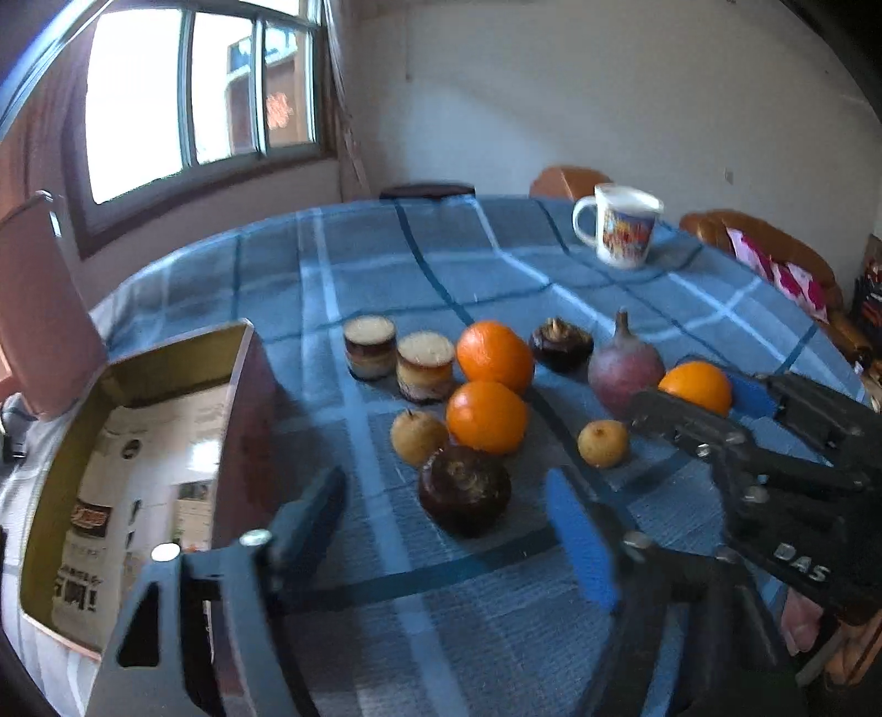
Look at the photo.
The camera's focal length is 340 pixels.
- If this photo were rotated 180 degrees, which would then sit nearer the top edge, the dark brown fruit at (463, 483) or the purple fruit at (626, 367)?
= the dark brown fruit
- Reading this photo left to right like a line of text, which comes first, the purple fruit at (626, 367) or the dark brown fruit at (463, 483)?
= the dark brown fruit
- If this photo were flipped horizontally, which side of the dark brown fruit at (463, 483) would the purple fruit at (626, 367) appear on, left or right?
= left
